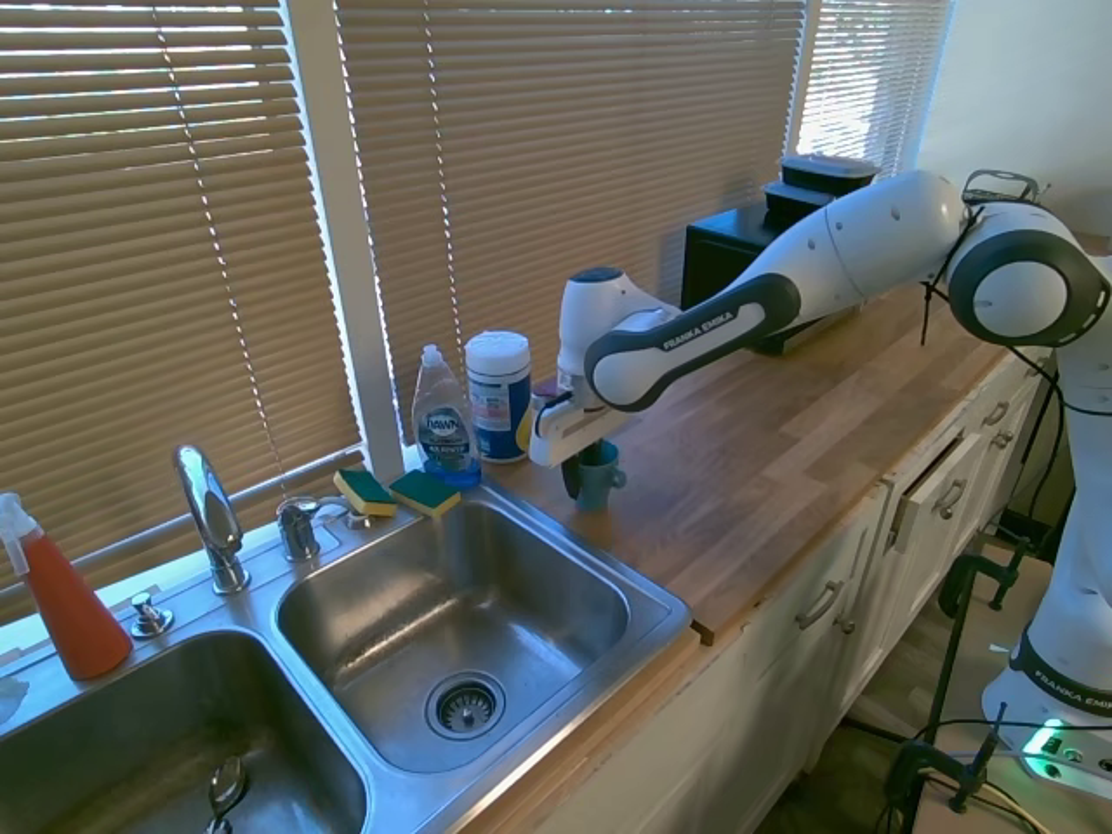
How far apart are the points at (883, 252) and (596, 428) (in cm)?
45.1
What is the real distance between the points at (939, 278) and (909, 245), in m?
0.06
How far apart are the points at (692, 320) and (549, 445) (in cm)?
27.6
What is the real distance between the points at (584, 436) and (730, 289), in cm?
32.9
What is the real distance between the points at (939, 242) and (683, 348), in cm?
26.3
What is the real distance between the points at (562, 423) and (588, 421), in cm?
6.6
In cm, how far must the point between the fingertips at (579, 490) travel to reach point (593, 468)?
4.4
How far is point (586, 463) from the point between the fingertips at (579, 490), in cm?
4.7
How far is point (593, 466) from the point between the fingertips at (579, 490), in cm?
4.7
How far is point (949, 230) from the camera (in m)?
0.66
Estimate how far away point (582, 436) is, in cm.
98.3
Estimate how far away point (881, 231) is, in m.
0.68
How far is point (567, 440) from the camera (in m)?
0.96
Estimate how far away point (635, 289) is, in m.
0.88
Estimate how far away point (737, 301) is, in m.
0.73
